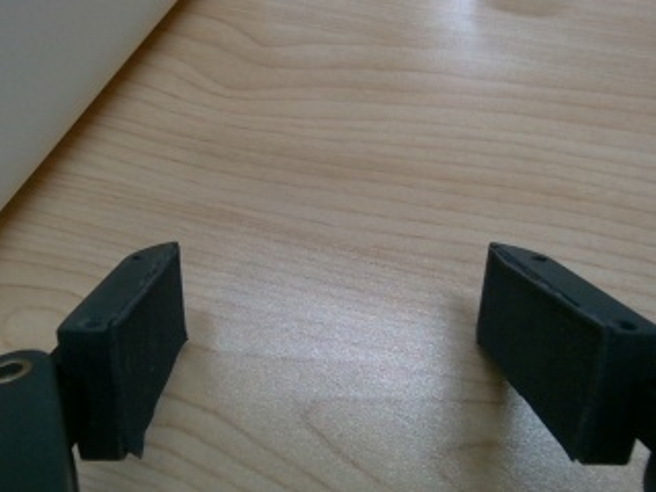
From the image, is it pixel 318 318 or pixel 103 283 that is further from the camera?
pixel 318 318

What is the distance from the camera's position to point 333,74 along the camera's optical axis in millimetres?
153

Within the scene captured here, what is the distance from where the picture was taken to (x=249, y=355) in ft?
0.338

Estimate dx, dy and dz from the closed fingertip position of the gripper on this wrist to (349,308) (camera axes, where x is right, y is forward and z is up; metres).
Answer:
(0.005, -0.003, -0.009)

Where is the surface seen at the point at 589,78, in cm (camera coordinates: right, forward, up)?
(8.6, 15.3, 5.5)

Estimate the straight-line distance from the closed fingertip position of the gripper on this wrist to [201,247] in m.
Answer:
0.034

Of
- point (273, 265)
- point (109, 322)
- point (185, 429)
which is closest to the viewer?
point (109, 322)

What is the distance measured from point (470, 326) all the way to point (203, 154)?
3.52 inches

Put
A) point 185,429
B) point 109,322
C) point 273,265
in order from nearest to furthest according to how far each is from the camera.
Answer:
1. point 109,322
2. point 185,429
3. point 273,265

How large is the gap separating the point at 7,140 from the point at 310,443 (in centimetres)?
10.6

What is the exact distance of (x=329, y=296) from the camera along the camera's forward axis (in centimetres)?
11.1

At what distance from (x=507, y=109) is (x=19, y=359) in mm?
144

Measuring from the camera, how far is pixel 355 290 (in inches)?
4.42

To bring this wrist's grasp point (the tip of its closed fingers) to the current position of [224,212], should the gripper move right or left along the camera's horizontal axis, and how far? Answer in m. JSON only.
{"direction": "left", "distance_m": 0.029}

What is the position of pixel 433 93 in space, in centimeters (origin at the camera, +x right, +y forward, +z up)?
(3.4, 14.9, 5.0)

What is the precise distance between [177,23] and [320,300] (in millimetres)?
128

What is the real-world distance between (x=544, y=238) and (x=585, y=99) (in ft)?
0.191

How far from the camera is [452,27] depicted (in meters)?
0.167

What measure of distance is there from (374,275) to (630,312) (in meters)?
0.057

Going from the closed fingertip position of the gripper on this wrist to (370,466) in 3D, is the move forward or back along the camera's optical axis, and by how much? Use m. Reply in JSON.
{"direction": "back", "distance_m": 0.020}

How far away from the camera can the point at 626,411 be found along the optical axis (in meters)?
0.067

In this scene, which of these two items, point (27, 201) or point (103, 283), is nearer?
point (103, 283)

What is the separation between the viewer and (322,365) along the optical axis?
10.2 cm

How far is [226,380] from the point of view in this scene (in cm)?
10.0

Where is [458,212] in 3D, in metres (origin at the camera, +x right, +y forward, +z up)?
(0.035, 0.125, 0.009)

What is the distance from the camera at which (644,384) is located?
65mm

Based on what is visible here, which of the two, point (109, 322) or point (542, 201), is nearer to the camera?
point (109, 322)
